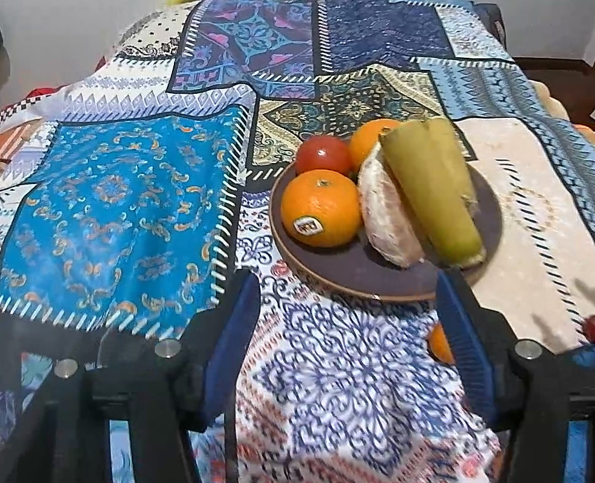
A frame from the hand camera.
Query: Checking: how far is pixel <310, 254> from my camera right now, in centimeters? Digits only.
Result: 27.0
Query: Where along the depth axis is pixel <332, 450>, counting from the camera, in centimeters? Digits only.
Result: 19.8
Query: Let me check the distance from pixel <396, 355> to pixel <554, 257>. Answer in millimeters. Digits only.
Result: 173
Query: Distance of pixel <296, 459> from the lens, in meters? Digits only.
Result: 0.197
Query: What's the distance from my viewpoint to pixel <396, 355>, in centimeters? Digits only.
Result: 23.5
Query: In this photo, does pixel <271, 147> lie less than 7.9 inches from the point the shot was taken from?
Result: No.
